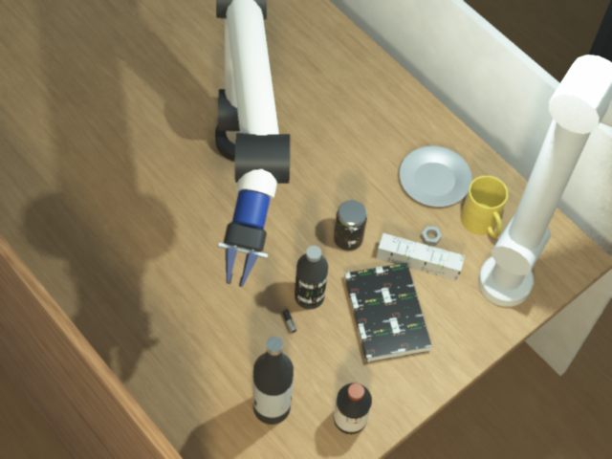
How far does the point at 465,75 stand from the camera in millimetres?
2585

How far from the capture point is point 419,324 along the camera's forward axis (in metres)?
2.285

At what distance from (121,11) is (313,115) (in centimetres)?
56.2

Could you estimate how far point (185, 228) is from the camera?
7.897ft

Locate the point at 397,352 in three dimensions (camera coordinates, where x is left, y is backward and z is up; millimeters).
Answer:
(-188, -2251, -253)

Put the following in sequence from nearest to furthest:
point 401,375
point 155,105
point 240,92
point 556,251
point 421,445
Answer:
point 240,92
point 401,375
point 556,251
point 155,105
point 421,445

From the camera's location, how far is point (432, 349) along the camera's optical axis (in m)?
2.283

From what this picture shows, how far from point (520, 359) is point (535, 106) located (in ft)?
2.941

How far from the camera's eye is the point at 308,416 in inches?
86.46

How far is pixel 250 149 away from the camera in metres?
2.029

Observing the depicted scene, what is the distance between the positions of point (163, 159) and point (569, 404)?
1.325 metres

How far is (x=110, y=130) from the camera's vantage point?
253.2 centimetres

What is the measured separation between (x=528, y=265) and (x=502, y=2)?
1791mm

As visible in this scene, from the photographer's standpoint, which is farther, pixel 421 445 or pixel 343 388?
pixel 421 445

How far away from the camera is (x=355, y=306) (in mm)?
2300

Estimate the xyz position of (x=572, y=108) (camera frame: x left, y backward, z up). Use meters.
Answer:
(-0.430, -1.770, 0.195)

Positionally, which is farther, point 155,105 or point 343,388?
point 155,105

